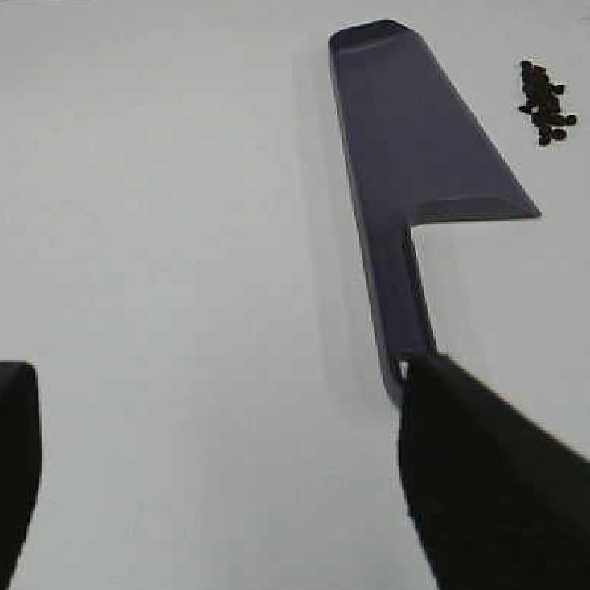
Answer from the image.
What's the left-right separation from the fingertips to the purple-grey dustpan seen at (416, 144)? Round it. Tell me briefly.
Answer: Maybe 0.15 meters to the right.
Could you estimate how far the purple-grey dustpan is from the camera? Round it. Tell me briefly.
Answer: 0.52 meters.
